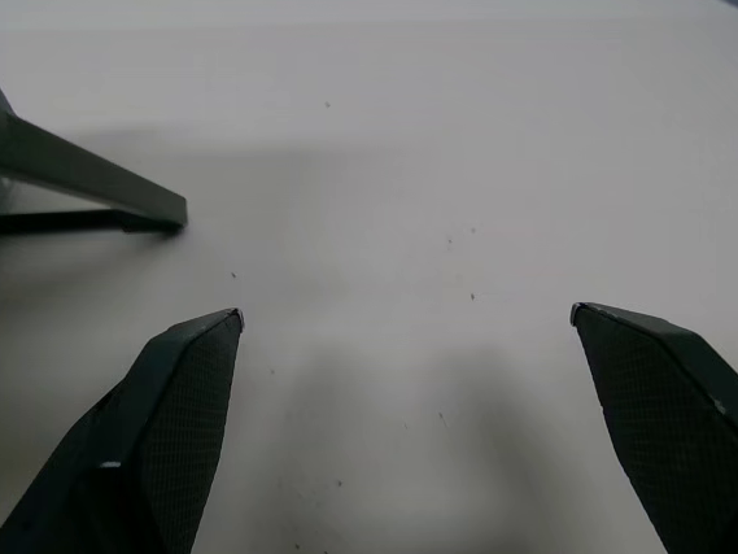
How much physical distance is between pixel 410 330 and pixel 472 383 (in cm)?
2.2

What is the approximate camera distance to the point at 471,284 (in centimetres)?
15.2

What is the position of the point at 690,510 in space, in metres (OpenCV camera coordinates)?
(0.044, 0.032, 0.070)

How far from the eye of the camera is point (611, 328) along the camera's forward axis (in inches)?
3.60

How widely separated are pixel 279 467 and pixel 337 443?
0.56 inches

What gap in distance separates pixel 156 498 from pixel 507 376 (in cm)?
9.3

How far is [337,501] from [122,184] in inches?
3.67

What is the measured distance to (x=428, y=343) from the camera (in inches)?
5.42

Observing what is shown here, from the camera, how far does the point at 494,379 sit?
13.1 cm

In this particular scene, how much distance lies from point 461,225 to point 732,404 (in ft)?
0.364

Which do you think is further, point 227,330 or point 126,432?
point 227,330

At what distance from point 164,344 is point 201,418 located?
0.013 metres

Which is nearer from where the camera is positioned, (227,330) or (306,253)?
(227,330)

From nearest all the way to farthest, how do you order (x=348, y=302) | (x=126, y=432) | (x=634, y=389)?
(x=126, y=432) → (x=634, y=389) → (x=348, y=302)

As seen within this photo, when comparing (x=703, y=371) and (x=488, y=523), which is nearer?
(x=703, y=371)

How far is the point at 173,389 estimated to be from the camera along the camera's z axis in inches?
2.69

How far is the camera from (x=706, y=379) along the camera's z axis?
7.0 centimetres

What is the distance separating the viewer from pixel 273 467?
0.113m

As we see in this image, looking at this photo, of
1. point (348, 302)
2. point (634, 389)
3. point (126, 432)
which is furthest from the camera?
point (348, 302)

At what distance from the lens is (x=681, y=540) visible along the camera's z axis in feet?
0.237

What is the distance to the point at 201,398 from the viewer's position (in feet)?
0.259

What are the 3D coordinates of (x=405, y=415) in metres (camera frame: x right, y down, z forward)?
(0.009, 0.033, 0.123)

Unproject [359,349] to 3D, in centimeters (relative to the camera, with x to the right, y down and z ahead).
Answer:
(-0.2, 1.9, 13.5)
